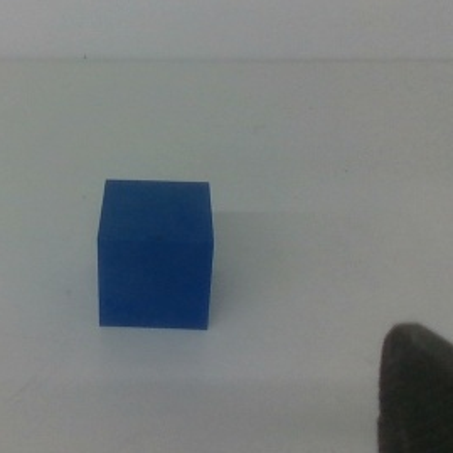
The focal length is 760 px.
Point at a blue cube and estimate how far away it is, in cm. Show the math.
Pixel: (154, 241)
Edge pixels: (153, 327), (157, 183)
Size in pixels = √((157 − 153)² + (327 − 183)²) = 144 px
Physical size ≈ 6.7 cm
Distance from the camera = focal length × physical size ÷ size in pixels = 760 × 6.7 ÷ 144 = 35.4 cm
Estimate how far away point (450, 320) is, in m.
0.357
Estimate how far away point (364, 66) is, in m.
0.614
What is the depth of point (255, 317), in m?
0.361
